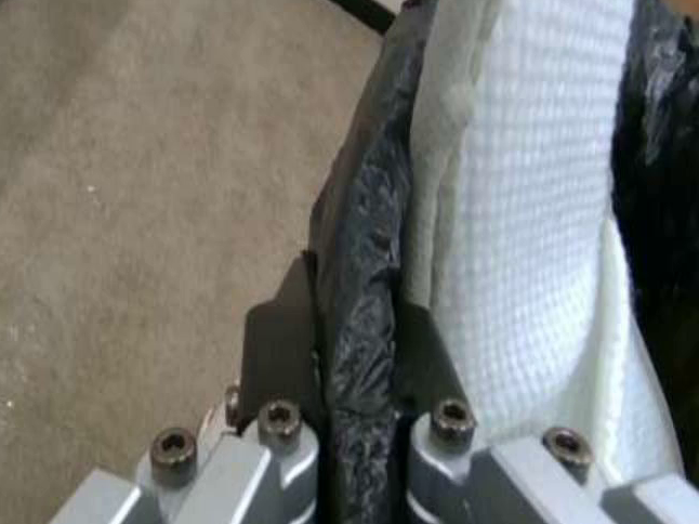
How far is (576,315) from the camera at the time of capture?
163 millimetres

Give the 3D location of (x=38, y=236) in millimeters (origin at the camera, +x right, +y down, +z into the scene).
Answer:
(-332, -21, 527)

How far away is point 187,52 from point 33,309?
0.482 m

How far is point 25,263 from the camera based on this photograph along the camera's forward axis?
50.2 cm

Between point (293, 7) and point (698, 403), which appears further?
point (293, 7)

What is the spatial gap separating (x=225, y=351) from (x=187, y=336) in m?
0.044

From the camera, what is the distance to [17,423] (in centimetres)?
41.7

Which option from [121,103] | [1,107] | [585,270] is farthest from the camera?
[121,103]

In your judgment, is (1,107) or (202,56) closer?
(1,107)

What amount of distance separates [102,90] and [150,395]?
14.69 inches

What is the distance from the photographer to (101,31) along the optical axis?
0.771m

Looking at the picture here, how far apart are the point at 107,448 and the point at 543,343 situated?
1.370 feet

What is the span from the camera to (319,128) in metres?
0.943

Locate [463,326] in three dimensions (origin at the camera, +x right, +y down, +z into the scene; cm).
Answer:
(2.6, 1.1, 12.7)

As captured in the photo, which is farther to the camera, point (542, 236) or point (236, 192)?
point (236, 192)

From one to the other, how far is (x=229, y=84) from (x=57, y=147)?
327mm

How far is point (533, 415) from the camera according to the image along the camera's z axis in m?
0.149

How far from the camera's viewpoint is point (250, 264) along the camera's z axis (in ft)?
2.198

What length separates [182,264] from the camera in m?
0.610

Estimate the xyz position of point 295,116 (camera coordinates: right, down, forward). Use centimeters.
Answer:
(-9.6, -18.9, 92.4)

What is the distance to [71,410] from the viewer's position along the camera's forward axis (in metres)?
0.450

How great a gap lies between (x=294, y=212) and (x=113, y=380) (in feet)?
1.166

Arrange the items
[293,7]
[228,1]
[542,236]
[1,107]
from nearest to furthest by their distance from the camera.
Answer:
1. [542,236]
2. [1,107]
3. [228,1]
4. [293,7]
